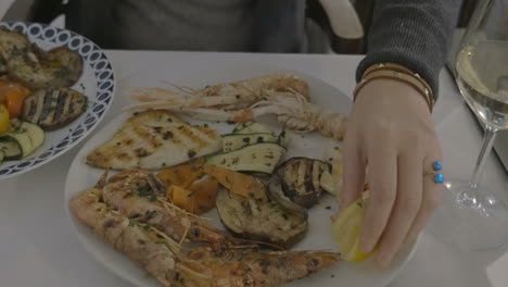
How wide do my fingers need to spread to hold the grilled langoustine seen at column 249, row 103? Approx. 40 mm
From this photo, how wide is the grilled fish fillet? Approx. 57 mm
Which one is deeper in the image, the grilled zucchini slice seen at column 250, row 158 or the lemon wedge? The grilled zucchini slice
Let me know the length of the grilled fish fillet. Approx. 130 mm
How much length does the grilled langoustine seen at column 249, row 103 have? Approx. 218 mm
